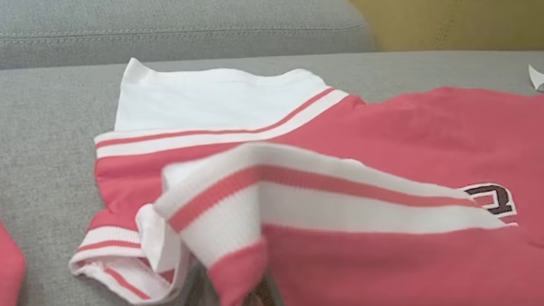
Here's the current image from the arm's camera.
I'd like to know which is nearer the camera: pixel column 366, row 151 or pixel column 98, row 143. Pixel column 98, row 143.
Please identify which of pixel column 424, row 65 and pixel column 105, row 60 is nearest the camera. Pixel column 424, row 65.
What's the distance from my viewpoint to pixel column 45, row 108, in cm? 27.5 cm.
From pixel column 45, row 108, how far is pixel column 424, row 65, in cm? 31.7 cm.
